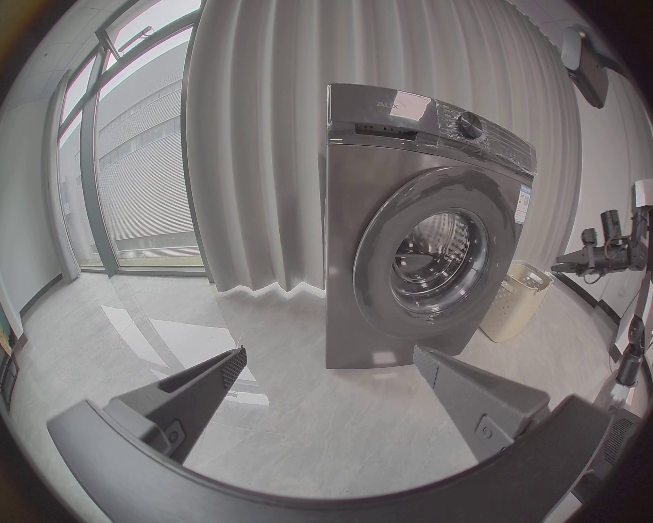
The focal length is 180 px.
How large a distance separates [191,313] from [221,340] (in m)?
0.32

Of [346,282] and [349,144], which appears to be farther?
[346,282]

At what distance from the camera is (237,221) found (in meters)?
0.84

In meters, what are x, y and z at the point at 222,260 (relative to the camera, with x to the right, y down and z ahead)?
(-0.614, 0.001, 0.959)

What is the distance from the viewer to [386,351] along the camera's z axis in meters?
0.56

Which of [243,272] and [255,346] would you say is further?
[243,272]

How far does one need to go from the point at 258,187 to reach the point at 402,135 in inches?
29.10

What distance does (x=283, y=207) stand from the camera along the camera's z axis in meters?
0.83

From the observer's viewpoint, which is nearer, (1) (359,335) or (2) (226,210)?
(1) (359,335)

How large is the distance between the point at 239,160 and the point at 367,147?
2.304 feet

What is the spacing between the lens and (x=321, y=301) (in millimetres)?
997

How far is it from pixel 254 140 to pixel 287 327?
36.01 inches

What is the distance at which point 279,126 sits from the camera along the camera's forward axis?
66.2 centimetres

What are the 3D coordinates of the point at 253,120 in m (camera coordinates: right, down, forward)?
(-0.337, -0.654, 0.652)

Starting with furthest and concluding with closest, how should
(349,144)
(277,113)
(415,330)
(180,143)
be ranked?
1. (180,143)
2. (277,113)
3. (415,330)
4. (349,144)

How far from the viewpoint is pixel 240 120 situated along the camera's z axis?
63.4 centimetres

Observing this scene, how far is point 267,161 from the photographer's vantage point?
732 mm

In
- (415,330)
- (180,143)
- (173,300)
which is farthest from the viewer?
(173,300)

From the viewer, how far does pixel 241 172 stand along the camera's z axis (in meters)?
0.75

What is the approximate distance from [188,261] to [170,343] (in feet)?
2.75

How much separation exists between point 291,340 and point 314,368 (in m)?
0.18

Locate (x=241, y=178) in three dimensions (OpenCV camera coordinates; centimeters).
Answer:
(-40.5, -40.0, 75.9)

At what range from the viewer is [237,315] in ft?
2.87
